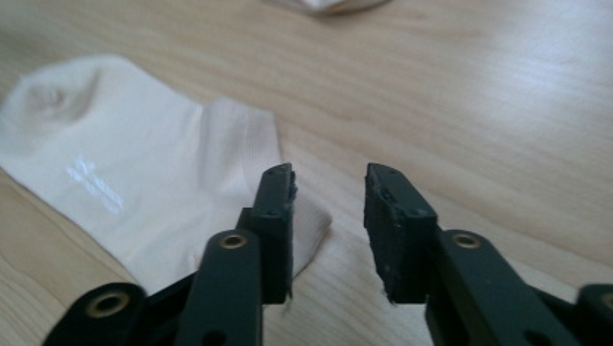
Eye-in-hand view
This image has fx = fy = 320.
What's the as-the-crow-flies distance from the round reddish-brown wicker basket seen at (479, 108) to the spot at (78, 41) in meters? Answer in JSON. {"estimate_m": null}
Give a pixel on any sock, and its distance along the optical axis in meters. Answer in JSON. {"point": [125, 174], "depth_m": 0.153}
